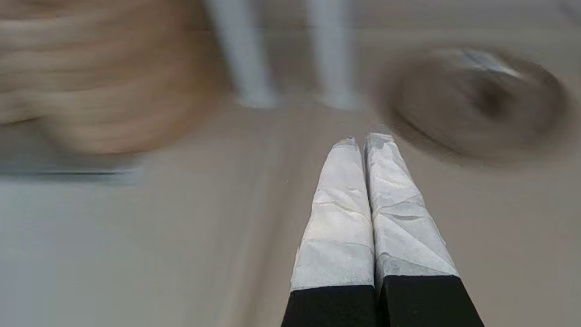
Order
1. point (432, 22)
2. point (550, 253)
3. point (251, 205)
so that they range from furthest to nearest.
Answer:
point (432, 22)
point (251, 205)
point (550, 253)

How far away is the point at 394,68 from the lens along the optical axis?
731mm

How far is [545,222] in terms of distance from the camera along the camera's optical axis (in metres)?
0.452

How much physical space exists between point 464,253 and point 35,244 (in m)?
0.598

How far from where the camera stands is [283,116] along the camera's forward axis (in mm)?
697

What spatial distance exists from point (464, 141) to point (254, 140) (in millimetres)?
335

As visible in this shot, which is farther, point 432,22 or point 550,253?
point 432,22

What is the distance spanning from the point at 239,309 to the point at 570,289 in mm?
372

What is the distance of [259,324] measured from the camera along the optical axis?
44.6cm

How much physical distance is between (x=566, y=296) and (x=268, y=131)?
482 millimetres

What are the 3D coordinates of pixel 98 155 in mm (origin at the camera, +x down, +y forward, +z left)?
(-14, 724, 336)

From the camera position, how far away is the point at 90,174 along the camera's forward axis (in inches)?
27.26

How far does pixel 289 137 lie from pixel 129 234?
282 millimetres

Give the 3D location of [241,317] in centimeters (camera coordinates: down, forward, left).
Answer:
(17.8, 45.7, 5.6)

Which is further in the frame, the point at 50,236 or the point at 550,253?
the point at 50,236

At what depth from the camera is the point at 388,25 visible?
0.804 metres

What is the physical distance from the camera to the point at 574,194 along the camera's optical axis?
0.470 m

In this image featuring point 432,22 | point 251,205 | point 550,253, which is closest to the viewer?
point 550,253

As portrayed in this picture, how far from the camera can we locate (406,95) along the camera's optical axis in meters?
0.670

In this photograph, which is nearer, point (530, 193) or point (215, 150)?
point (530, 193)

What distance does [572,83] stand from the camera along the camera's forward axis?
61.2 cm

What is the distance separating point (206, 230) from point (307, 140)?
21.2 cm

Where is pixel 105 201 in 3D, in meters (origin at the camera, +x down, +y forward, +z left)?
(0.060, 0.638, 0.287)
